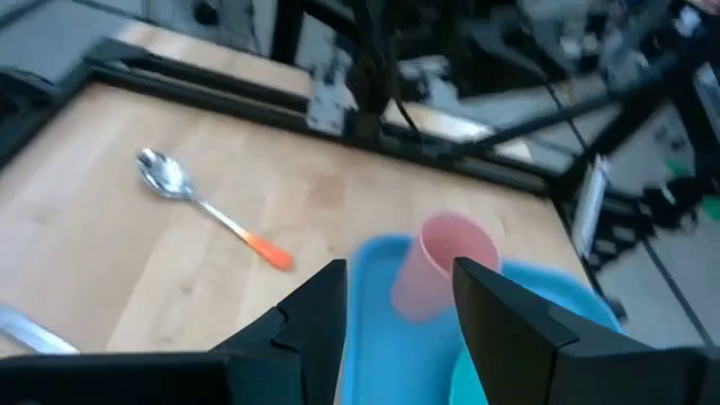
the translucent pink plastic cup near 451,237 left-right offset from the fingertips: right by 7.7 cm
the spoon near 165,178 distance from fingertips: 37.5 cm
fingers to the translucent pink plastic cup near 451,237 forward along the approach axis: 23.1 cm
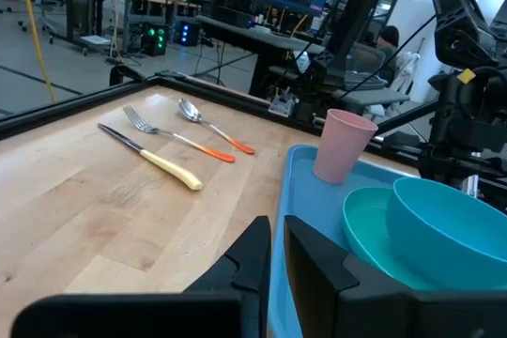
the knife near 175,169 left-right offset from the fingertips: left by 10.9 cm
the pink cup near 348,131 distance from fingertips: 40.9 cm
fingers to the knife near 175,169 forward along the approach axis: 30.2 cm
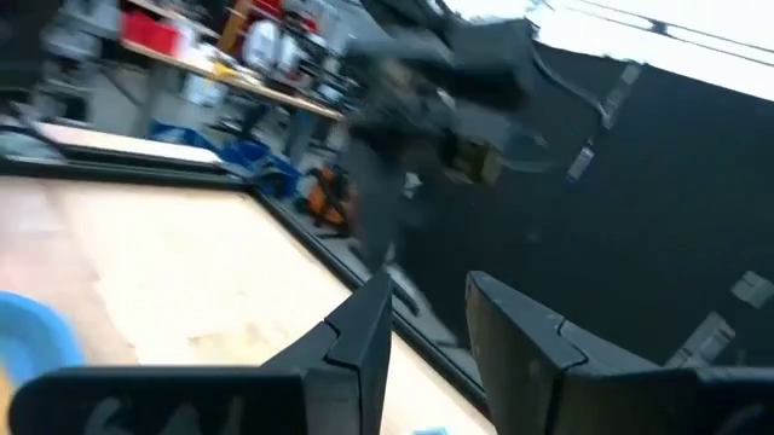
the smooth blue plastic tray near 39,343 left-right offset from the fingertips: left by 26.7 cm
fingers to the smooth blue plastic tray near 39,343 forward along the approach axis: 13.8 cm
